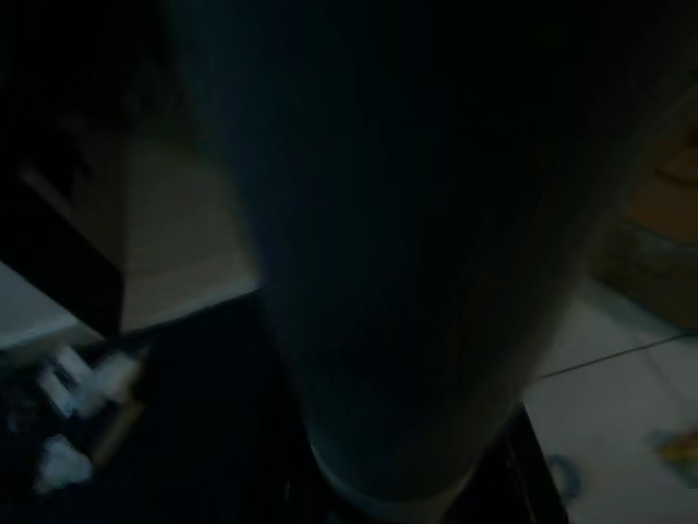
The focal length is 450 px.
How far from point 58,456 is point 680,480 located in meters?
1.085

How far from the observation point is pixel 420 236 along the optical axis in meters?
0.048

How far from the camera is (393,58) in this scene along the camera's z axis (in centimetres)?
4.2

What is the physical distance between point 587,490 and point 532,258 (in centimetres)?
77.0

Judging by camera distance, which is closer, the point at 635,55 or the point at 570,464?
the point at 635,55

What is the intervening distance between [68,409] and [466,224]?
111.8 cm

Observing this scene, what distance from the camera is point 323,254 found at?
53 mm

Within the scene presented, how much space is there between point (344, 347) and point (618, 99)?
0.135 feet

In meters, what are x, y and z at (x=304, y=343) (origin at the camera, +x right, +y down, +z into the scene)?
(-0.005, 0.011, 0.061)

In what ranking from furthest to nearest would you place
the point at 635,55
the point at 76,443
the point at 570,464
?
the point at 76,443, the point at 570,464, the point at 635,55

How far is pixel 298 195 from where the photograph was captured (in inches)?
2.03

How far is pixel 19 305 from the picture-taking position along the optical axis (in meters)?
0.916

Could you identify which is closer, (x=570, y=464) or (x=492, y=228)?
(x=492, y=228)

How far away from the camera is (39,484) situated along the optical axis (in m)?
0.861

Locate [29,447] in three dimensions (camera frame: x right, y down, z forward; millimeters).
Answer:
(-649, 384, 914)

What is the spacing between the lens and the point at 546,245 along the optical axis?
0.047m

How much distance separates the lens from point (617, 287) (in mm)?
808

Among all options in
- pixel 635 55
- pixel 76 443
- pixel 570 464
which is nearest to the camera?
pixel 635 55

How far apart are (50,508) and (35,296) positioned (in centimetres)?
41.0

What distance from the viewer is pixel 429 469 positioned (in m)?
0.064

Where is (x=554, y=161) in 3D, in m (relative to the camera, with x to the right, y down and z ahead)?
(0.021, -0.010, 0.043)

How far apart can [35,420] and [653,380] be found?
1.204 metres

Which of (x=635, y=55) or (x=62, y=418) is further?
(x=62, y=418)
